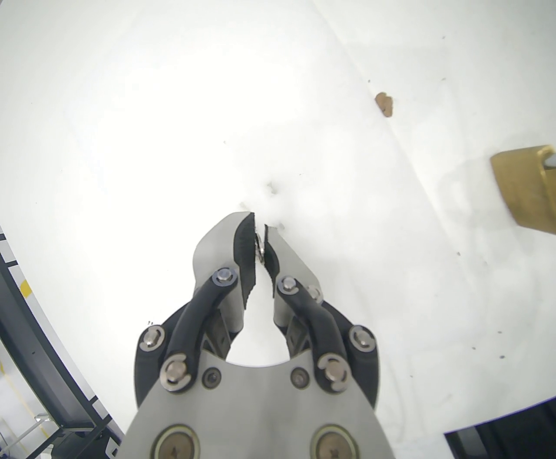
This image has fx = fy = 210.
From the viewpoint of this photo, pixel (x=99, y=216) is 18.5 cm away.
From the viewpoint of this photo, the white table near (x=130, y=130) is 16.0 cm away.
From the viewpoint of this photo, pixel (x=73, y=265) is 20.8 cm away.
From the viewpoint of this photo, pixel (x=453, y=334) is 13.0 cm away.
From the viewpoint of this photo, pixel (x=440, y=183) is 11.7 cm away.
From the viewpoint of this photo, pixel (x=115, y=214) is 18.0 cm away.
